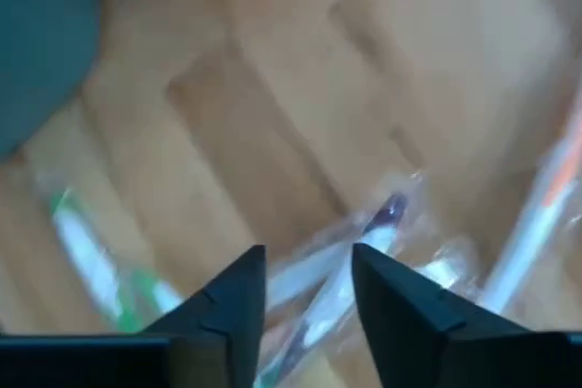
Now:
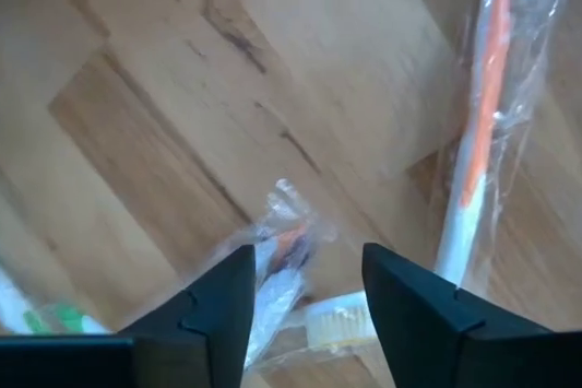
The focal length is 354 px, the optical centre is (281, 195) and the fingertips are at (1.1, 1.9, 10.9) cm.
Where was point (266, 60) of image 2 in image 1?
[387, 60]
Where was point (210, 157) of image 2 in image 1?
[316, 146]
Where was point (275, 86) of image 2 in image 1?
[392, 85]
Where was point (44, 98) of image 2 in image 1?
[160, 81]
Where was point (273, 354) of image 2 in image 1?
[337, 339]
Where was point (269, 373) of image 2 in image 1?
[333, 356]
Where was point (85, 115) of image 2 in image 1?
[197, 99]
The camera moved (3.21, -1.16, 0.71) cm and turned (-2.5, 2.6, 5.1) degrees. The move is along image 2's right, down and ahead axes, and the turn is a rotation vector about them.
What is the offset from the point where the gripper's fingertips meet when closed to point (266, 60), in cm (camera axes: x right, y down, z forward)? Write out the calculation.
Match in image 1: (387, 60)
Lens distortion: small
Corrected for the turn = (387, 60) rotated by (2.5, -2.6, -5.1) degrees = (358, 35)
Disparity in x = 358 - 266 = 92 px
Pixels from centre = 358 - 281 = 77 px
Depth = (focal length * move right - pixels from centre * move ahead) / disparity = (354 * 3.21 - 77 * 0.71) / 92 = (1136.34 - 54.67) / 92 = 1081.67 / 92 = 11.8 cm
Right of the camera = (x - centre x) * depth / focal length = (266 - 281) * 11.8 / 354 = -0.5 cm
Down from the camera = (y - centre y) * depth / focal length = (60 - 195) * 11.8 / 354 = -4.5 cm
From the fingertips = (right, down, depth) - fingertips = (-0.5, -4.5, 11.8) - (1.1, 1.9, 10.9) = (-1.6, -6.4, 0.9) cm
Would the fingertips close on that exact spot? no
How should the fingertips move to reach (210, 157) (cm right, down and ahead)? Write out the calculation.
Match in image 1: (316, 146)
Lens distortion: small
Corrected for the turn = (316, 146) rotated by (2.5, -2.6, -5.1) degrees = (295, 128)
Disparity in x = 295 - 210 = 85 px
Pixels from centre = 295 - 281 = 14 px
Depth = (focal length * move right - pixels from centre * move ahead) / disparity = (354 * 3.21 - 14 * 0.71) / 85 = (1136.34 - 9.94) / 85 = 1126.4 / 85 = 13.3 cm
Right of the camera = (x - centre x) * depth / focal length = (210 - 281) * 13.3 / 354 = -2.7 cm
Down from the camera = (y - centre y) * depth / focal length = (157 - 195) * 13.3 / 354 = -1.4 cm
From the fingertips = (right, down, depth) - fingertips = (-2.7, -1.4, 13.3) - (1.1, 1.9, 10.9) = (-3.8, -3.3, 2.4) cm
Would the fingertips close on that exact spot? no
